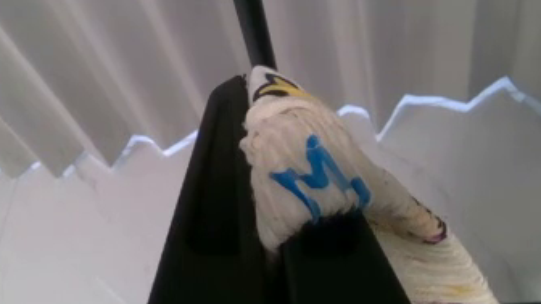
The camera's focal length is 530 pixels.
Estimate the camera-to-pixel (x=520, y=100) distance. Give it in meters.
1.40
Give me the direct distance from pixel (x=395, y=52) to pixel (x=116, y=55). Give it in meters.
0.67
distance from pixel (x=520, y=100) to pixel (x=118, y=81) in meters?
1.03
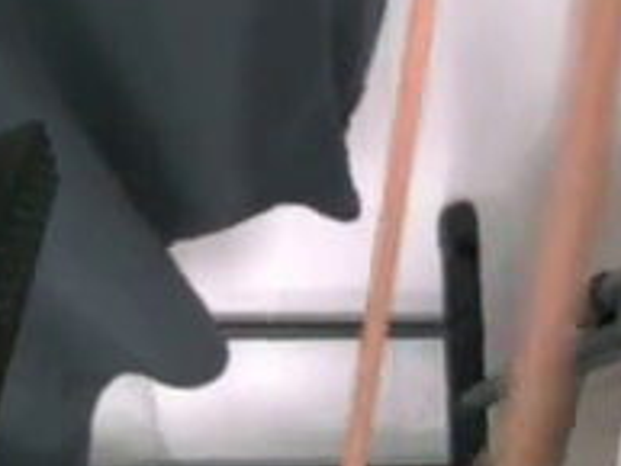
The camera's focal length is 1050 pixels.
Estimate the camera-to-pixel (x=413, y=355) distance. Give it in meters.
1.07
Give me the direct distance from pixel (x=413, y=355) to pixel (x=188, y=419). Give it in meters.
0.24
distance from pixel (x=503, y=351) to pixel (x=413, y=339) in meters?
0.09
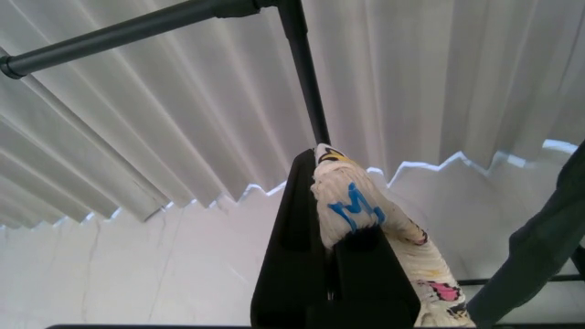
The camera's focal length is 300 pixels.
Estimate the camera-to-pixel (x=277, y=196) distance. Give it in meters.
1.49
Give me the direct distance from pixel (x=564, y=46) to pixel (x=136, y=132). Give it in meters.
1.53
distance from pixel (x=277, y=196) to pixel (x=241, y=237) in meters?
0.26
